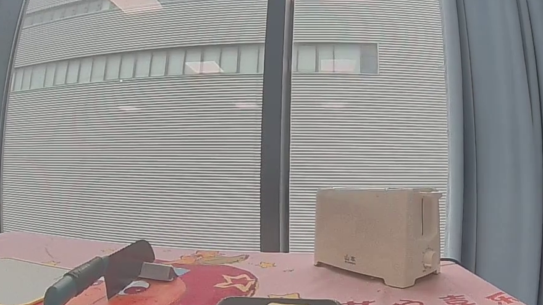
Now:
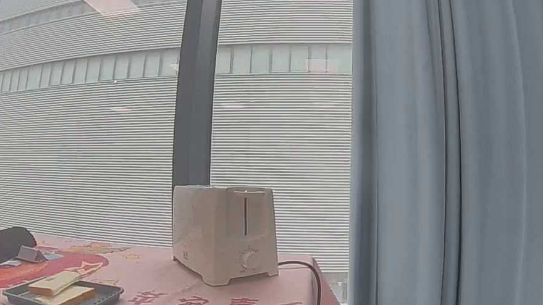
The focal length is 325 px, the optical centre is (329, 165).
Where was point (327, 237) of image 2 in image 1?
hidden
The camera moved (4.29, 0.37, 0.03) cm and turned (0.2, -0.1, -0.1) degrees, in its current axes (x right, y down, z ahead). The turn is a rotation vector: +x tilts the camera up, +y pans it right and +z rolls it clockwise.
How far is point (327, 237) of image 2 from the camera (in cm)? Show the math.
Same point in image 1: hidden, so can't triangulate
Depth ~ 74.0 cm
